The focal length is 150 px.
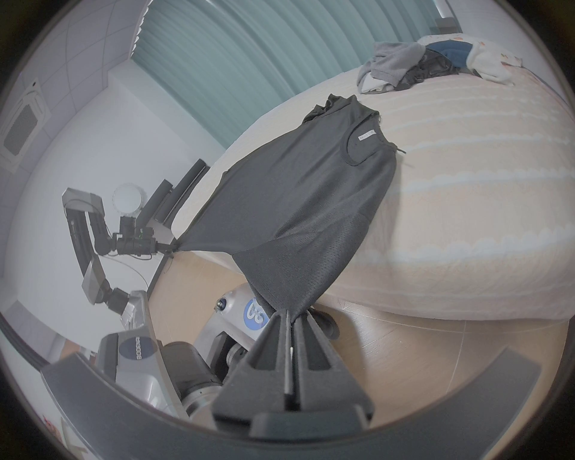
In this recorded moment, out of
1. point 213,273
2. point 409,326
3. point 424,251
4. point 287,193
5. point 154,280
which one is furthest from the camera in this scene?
point 154,280

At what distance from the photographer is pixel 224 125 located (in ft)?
6.80

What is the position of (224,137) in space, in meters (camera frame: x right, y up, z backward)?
(-1.074, 1.582, -2.307)

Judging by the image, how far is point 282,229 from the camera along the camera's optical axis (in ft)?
0.70

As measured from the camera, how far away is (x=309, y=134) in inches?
13.25

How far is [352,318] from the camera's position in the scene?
0.46 meters

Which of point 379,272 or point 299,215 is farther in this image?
point 299,215

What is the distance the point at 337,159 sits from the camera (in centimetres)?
21.8

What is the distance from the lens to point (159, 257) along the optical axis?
211.0 cm

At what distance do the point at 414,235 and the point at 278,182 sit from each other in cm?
24.1

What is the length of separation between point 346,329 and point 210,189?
2.716 feet

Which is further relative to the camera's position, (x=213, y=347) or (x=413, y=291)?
(x=213, y=347)

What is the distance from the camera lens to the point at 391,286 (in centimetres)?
16.8

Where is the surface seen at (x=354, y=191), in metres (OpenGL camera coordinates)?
(0.079, 0.045, -0.171)

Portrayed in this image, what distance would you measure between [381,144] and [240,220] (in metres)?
0.28

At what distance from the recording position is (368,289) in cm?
20.3

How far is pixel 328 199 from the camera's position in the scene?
0.644ft

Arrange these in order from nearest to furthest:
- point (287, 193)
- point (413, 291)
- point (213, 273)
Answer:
point (413, 291) < point (287, 193) < point (213, 273)

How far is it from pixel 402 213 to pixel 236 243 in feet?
0.81

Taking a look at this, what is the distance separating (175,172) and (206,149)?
2.143 ft

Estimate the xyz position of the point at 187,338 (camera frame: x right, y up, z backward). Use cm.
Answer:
(-79.5, -85.8, -94.8)

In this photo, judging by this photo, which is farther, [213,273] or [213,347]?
[213,273]

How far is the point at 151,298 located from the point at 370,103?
3215mm
